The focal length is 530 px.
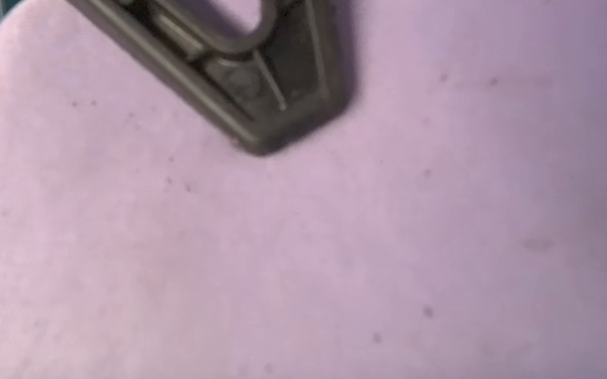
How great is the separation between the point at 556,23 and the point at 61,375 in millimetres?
83

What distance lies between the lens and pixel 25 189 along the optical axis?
0.262ft

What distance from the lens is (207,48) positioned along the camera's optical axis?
0.084 meters

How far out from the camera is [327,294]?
0.073 meters

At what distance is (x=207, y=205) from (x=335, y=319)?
0.079 ft

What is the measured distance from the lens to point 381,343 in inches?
2.74

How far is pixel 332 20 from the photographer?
0.086 meters

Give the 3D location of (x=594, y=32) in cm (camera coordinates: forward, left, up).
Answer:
(8.2, -3.9, 2.0)

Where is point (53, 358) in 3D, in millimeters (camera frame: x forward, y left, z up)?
(71, 35, -22)

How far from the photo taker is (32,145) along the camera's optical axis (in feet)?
0.271

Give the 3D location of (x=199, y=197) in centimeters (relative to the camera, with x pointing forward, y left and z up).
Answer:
(8.0, 1.6, -0.1)

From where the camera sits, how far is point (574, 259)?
7.2 cm

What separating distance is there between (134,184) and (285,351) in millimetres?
33

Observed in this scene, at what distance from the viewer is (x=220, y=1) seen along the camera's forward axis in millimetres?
87

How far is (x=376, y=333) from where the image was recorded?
0.070 metres

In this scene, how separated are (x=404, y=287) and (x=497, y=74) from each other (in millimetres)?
31

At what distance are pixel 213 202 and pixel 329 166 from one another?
0.71 inches

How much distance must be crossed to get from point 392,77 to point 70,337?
59mm
